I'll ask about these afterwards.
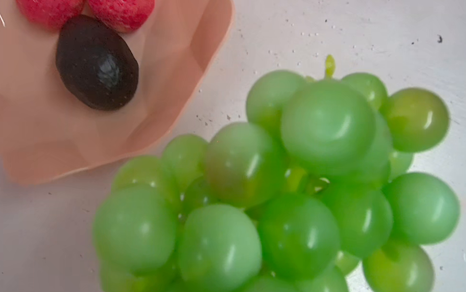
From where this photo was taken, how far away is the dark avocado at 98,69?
around 231 millimetres
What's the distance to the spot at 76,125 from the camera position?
around 262 millimetres
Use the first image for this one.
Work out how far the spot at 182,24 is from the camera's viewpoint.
around 280 millimetres
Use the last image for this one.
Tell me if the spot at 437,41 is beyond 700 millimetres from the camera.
no
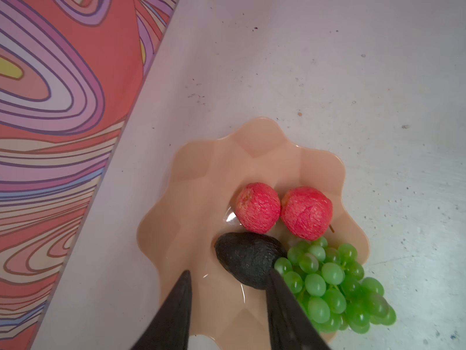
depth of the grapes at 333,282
around 188 millimetres
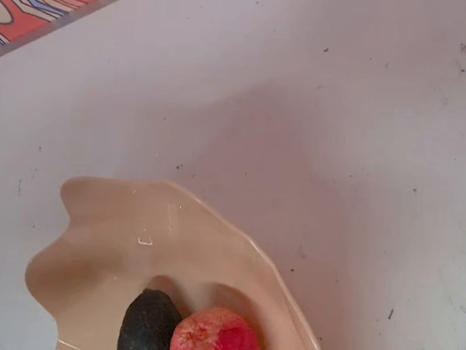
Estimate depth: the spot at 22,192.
around 548 millimetres
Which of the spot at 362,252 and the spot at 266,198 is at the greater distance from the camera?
the spot at 266,198
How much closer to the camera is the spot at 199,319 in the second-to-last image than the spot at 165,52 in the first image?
47 millimetres
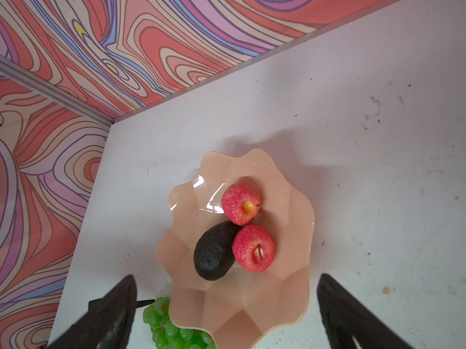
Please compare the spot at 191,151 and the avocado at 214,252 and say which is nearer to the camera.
the avocado at 214,252
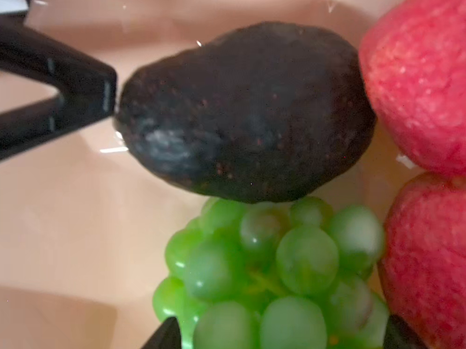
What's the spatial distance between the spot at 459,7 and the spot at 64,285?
around 179 millimetres
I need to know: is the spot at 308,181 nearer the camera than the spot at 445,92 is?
no
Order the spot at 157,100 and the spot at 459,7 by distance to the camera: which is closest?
the spot at 459,7
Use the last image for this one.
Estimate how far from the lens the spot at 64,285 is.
around 155 millimetres
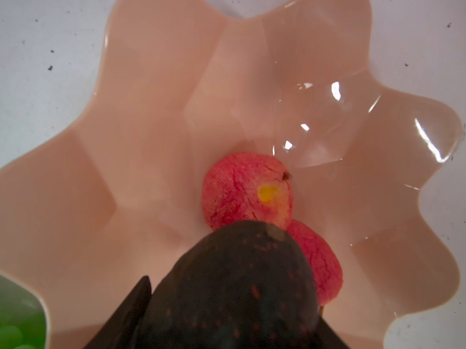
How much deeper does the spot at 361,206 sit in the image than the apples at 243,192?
around 50 millimetres
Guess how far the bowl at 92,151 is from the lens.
around 90 millimetres
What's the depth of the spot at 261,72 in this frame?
around 137 millimetres
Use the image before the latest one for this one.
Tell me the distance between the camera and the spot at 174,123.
around 102 millimetres
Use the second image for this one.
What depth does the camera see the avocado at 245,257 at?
around 232 millimetres
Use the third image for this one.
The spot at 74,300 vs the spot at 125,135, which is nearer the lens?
the spot at 74,300
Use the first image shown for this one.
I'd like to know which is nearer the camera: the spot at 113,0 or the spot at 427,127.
the spot at 427,127
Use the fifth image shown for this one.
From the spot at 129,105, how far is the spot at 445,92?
around 96 millimetres
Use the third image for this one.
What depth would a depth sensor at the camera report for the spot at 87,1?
around 612 millimetres
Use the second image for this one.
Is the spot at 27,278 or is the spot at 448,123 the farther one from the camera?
the spot at 27,278
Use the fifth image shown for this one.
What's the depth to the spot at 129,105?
around 107 millimetres
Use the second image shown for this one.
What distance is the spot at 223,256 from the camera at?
around 247 millimetres
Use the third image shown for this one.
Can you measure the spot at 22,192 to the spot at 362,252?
around 420 millimetres
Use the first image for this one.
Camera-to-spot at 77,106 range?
around 273 millimetres
